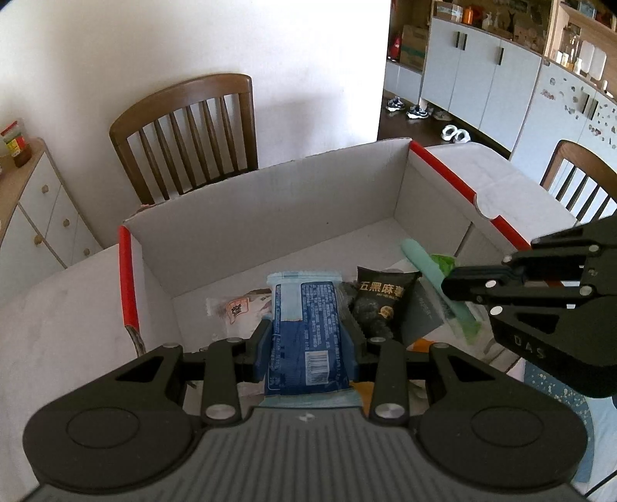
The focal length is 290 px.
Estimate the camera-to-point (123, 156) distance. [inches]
The camera is 25.4 inches from point (123, 156).
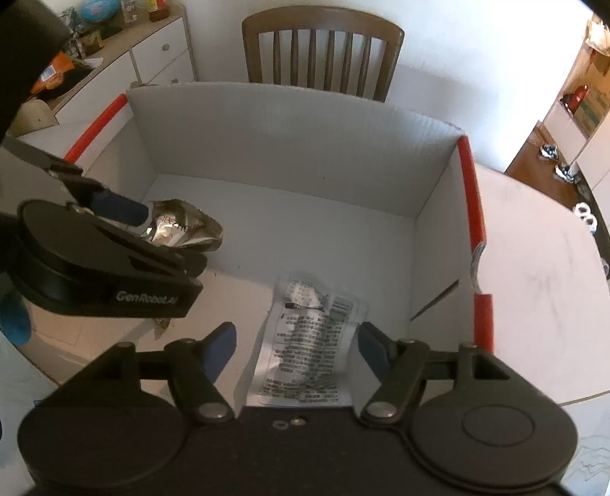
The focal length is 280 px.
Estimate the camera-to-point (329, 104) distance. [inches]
The camera is 7.0 inches from point (329, 104).
